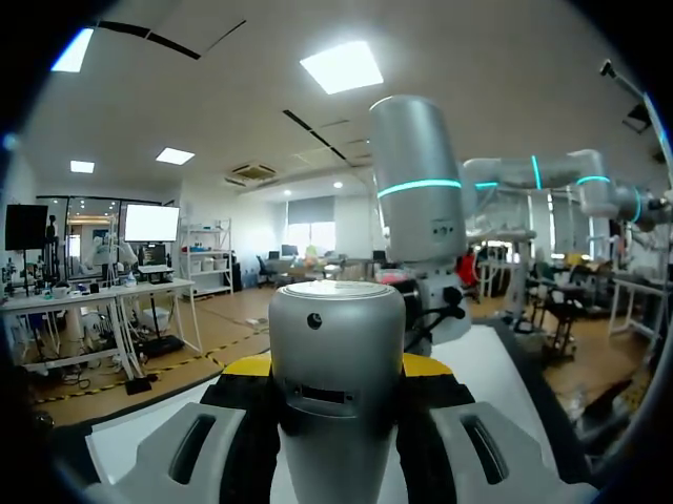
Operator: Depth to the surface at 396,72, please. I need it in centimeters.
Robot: Approximately 147 cm.
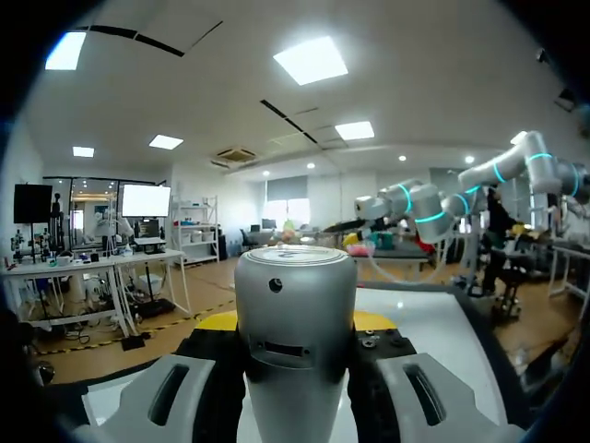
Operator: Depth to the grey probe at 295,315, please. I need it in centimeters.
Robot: Approximately 7 cm.
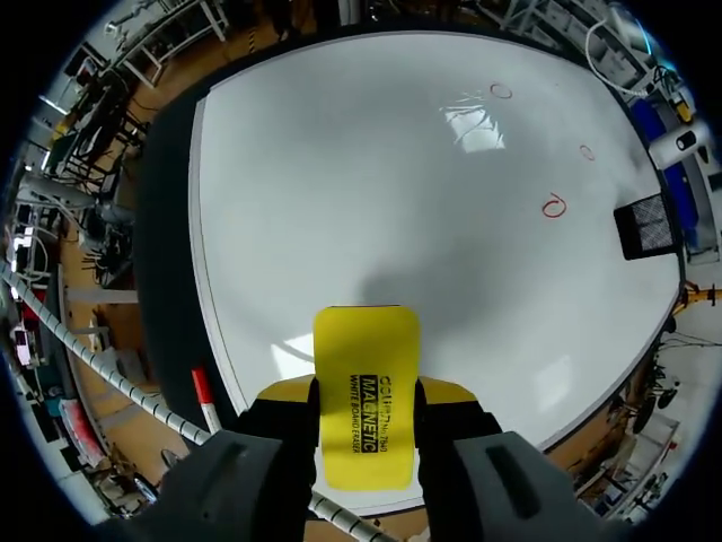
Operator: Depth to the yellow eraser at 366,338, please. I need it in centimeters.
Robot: Approximately 10 cm.
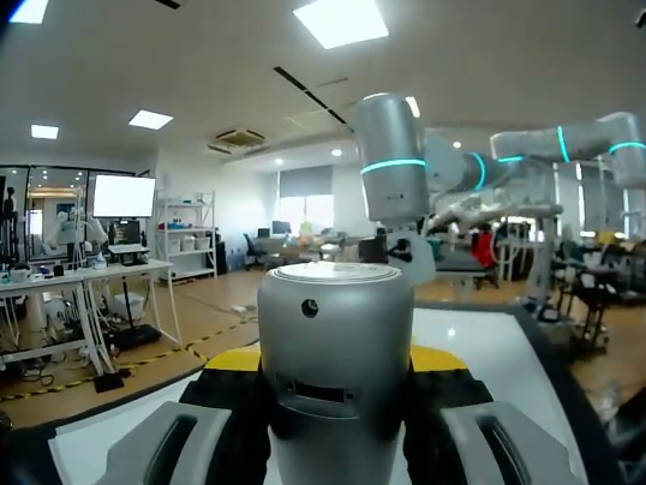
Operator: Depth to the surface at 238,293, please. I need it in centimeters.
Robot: Approximately 370 cm.
